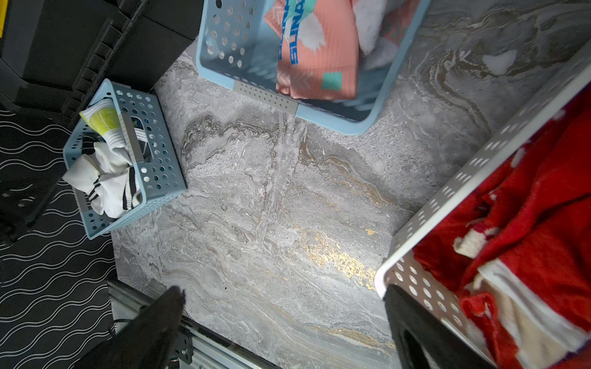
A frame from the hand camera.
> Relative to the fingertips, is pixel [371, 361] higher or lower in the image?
Lower
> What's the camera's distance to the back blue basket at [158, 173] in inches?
14.4 inches
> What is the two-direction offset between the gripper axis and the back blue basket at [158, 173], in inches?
Left: 9.0 inches and down: 2.6 inches
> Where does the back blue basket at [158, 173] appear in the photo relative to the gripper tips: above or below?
Above
